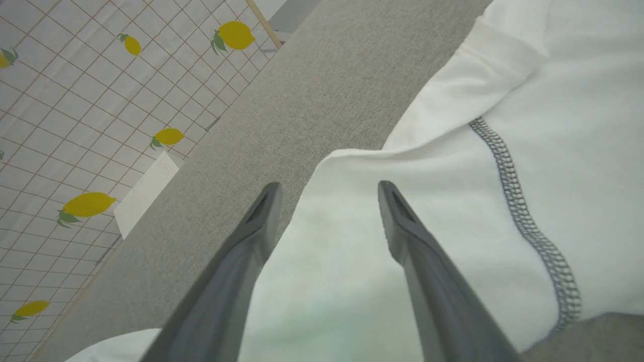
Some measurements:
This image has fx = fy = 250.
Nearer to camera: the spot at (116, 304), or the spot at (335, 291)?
the spot at (335, 291)

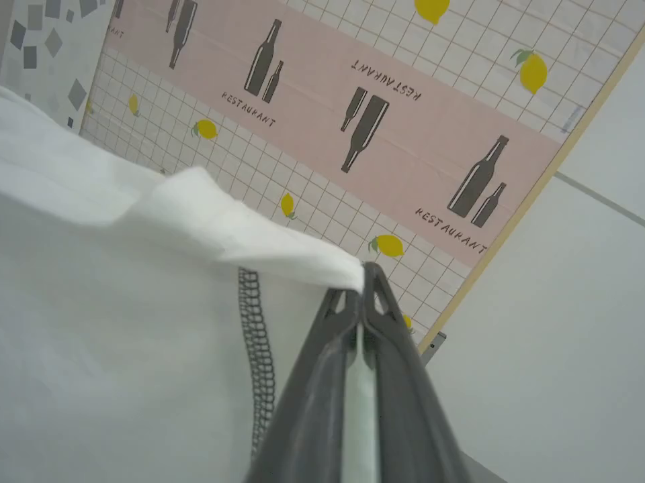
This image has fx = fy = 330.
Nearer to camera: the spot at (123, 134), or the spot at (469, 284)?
the spot at (469, 284)

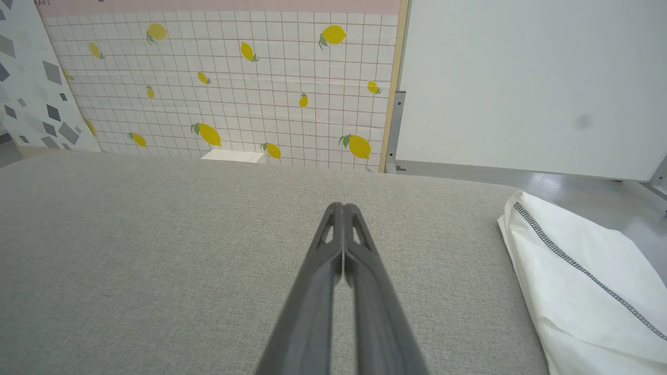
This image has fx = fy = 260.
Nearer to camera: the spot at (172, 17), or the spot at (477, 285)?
the spot at (477, 285)

